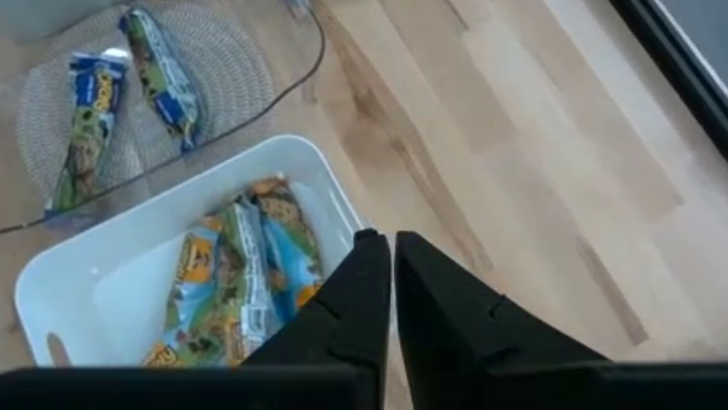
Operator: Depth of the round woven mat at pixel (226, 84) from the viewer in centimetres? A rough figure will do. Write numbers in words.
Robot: Forty-one centimetres
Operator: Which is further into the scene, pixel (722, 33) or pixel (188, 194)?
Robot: Pixel (722, 33)
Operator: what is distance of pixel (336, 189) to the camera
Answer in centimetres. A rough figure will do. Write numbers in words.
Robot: Thirty-three centimetres
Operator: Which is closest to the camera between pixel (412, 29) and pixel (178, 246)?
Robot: Pixel (178, 246)
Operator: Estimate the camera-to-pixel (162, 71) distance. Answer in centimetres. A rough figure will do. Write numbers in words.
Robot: Thirty-eight centimetres
